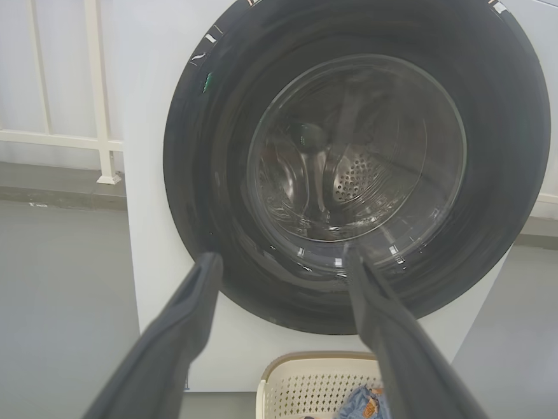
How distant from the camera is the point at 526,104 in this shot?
13.05 inches

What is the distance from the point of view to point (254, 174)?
15.84 inches

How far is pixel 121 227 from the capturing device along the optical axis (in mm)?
1052

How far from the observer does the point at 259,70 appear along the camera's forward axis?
1.056 feet

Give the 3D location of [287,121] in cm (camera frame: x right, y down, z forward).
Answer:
(1.1, -11.0, 39.0)

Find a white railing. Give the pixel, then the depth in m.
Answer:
[97, 76], 0.964 m

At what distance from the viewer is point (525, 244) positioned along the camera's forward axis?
1282 millimetres

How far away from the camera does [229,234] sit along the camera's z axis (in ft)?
1.329

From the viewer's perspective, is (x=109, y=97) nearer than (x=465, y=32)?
No

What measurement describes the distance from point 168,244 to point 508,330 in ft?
2.991

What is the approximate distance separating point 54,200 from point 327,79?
114.3 centimetres

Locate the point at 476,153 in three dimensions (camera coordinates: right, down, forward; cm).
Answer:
(24.5, -7.0, 37.6)

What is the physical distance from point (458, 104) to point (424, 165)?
0.102m

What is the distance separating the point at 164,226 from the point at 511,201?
44.9 cm

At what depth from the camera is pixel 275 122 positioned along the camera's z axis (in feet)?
1.250

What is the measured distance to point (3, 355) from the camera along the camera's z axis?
608 millimetres

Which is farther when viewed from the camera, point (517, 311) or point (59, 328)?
point (517, 311)

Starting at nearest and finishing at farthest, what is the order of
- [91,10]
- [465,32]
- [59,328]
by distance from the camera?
1. [465,32]
2. [59,328]
3. [91,10]
